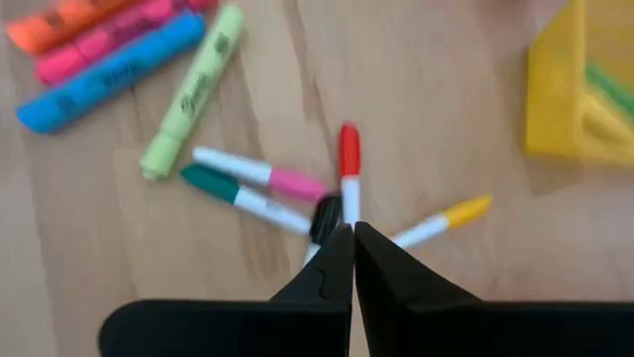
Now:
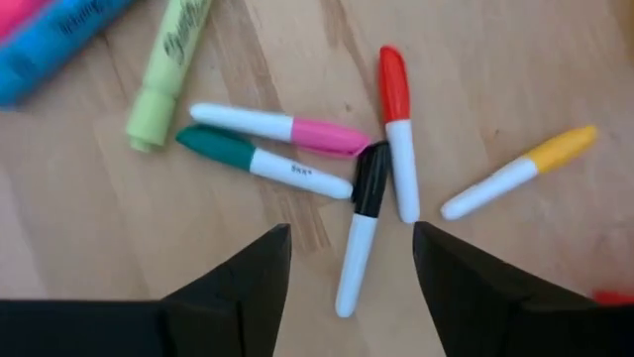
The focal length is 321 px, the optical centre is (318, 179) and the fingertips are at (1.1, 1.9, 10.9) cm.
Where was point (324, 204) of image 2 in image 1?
[288, 235]
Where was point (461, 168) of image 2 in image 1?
[394, 216]
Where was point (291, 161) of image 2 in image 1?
[266, 200]
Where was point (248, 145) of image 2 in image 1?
[234, 184]
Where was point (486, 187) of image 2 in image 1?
[412, 233]
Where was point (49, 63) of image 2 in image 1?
[87, 105]
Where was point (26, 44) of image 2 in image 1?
[75, 90]
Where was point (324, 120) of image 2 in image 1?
[294, 172]
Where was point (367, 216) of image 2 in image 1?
[319, 247]
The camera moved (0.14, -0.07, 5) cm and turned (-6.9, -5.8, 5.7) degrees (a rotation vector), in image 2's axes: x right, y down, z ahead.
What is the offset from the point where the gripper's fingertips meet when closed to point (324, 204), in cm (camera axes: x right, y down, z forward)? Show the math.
In image 1: (288, 235)
Lens distortion: small
Without the rotation = (288, 235) rotated by (6.9, 5.8, -5.7) degrees = (324, 197)
Shift in y = 197 − 204 = -7 px, too small to triangulate
Estimated depth ≈ 16.5 cm
Right of the camera = (x − centre x) × depth / focal length = (324 − 318) × 16.5 / 321 = 0.3 cm
Down from the camera = (y − centre y) × depth / focal length = (204 − 179) × 16.5 / 321 = 1.3 cm
From the fingertips = (right, down, depth) − fingertips = (0.3, 1.3, 16.5) − (1.1, 1.9, 10.9) = (-0.8, -0.6, 5.6) cm
Between the fingers? no
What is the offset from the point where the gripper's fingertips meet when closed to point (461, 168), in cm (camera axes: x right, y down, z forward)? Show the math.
In image 1: (394, 216)
Lens distortion: small
Without the rotation = (394, 216) rotated by (6.9, 5.8, -5.7) degrees = (430, 168)
Shift in x = 430 − 461 = -31 px
Pixels from centre = 430 − 318 = 112 px
Depth = (focal length × move right − pixels from centre × move ahead) / shift = (321 × 0.14 − 112 × 5) / (-31) = (44.94 − 560) / (-31) = -515.06 / (-31) = 16.6 cm
Right of the camera = (x − centre x) × depth / focal length = (461 − 318) × 16.6 / 321 = 7.4 cm
Down from the camera = (y − centre y) × depth / focal length = (168 − 179) × 16.6 / 321 = -0.6 cm
From the fingertips = (right, down, depth) − fingertips = (7.4, -0.6, 16.6) − (1.1, 1.9, 10.9) = (6.3, -2.5, 5.7) cm
Between the fingers? no
